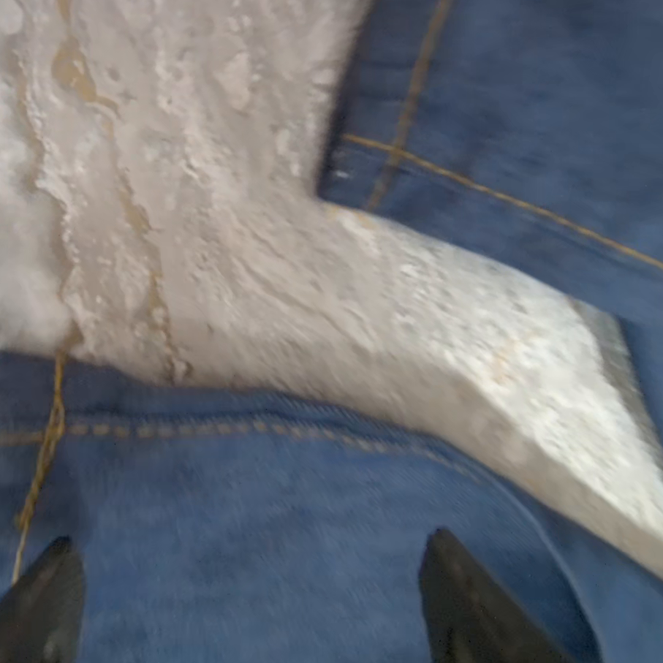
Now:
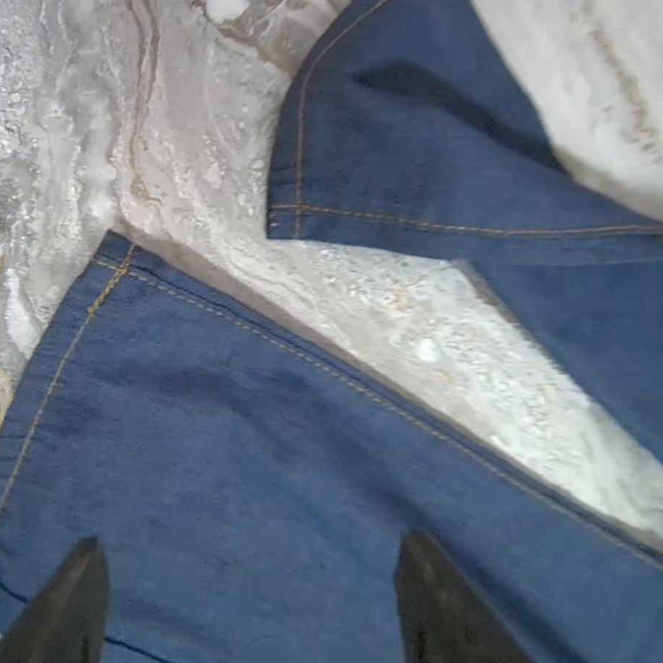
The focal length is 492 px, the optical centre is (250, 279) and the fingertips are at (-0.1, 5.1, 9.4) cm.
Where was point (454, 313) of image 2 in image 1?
[565, 392]
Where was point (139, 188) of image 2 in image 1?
[73, 70]
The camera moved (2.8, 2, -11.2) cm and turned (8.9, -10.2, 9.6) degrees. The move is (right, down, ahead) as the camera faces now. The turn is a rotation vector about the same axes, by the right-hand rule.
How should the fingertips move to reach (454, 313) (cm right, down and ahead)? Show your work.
Match in image 1: (565, 392)
Lens distortion: small
With the camera's turn undone = (565, 392) rotated by (-8.9, 10.2, -9.6) degrees = (751, 426)
Parallax in x = 751 - 454 = 297 px
Pixels from centre = 751 - 250 = 501 px
Depth = (focal length * move right - pixels from centre * move ahead) / parallax = (492 * 2.8 - 501 * (-11.2)) / 297 = (1377.6 - (-5611.2)) / 297 = 6988.8 / 297 = 23.5 cm
Right of the camera = (x - centre x) * depth / focal length = (454 - 250) * 23.5 / 492 = 9.7 cm
Down from the camera = (y - centre y) * depth / focal length = (313 - 279) * 23.5 / 492 = 1.6 cm
From the fingertips = (right, down, depth) - fingertips = (9.7, 1.6, 23.5) - (-0.1, 5.1, 9.4) = (9.8, -3.5, 14.1) cm
Would the fingertips close on that exact spot? no
